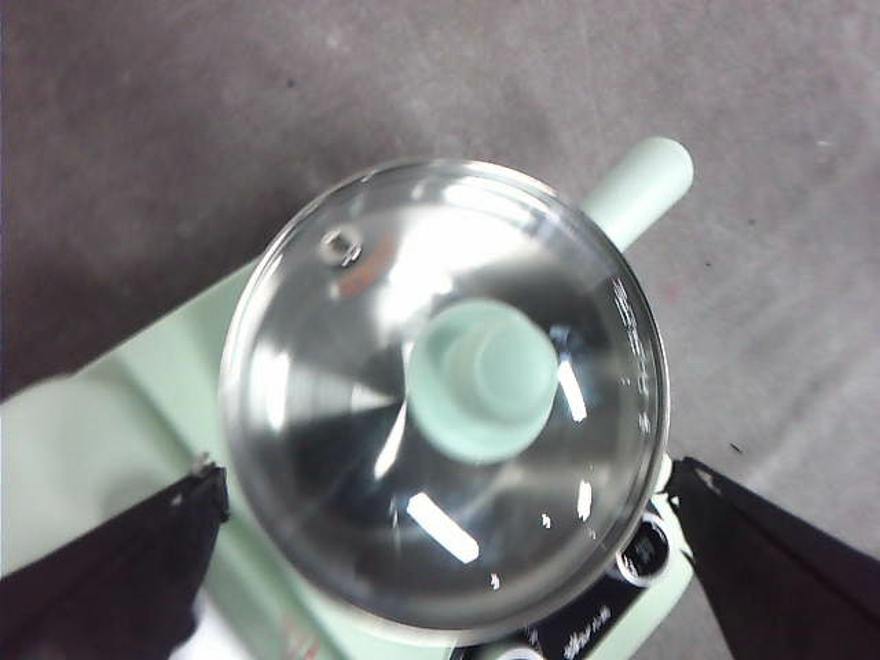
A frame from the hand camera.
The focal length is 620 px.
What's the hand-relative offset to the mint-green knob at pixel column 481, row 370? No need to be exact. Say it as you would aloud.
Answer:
one centimetre to the right; zero centimetres up; five centimetres forward
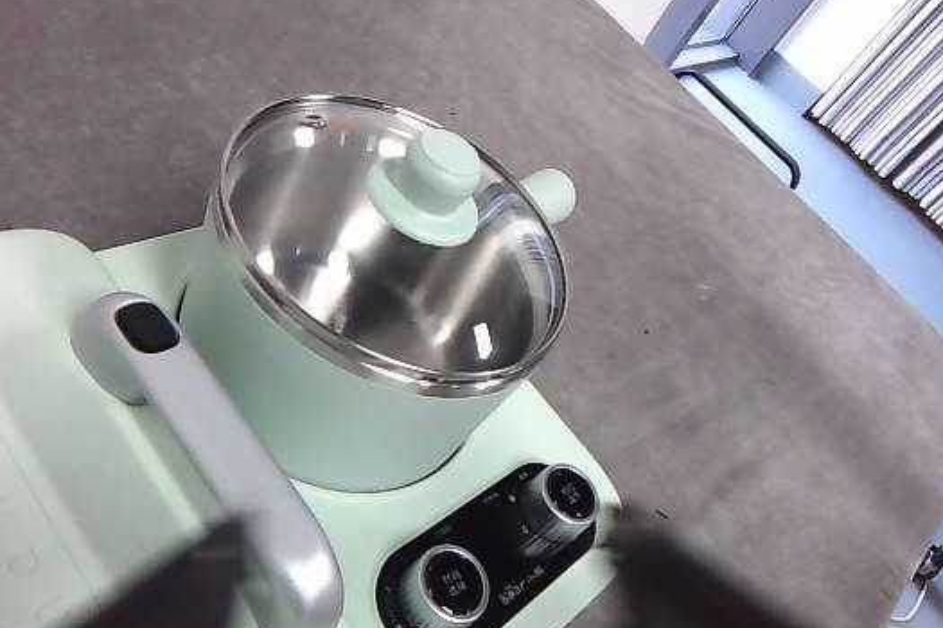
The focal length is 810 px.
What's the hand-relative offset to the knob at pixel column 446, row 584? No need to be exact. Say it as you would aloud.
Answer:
one centimetre to the right; fourteen centimetres down; seventeen centimetres forward
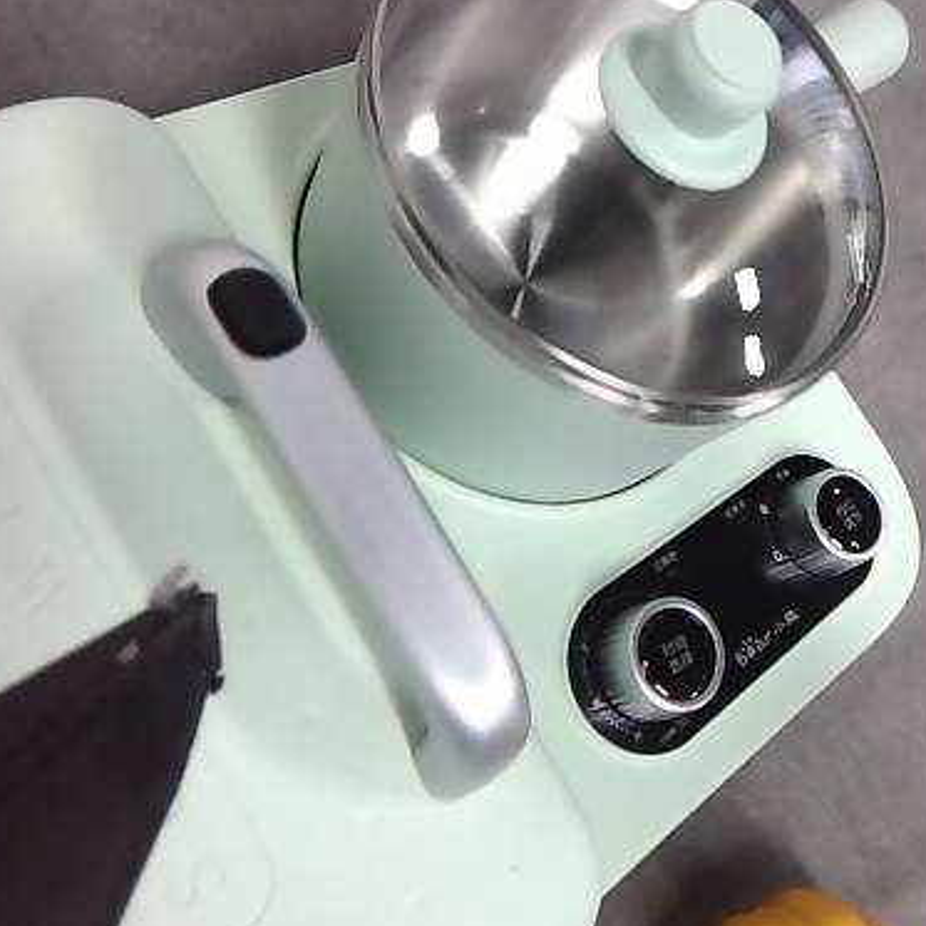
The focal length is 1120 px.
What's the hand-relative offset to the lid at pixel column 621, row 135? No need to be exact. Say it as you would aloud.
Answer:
zero centimetres to the left; two centimetres up; seventeen centimetres forward
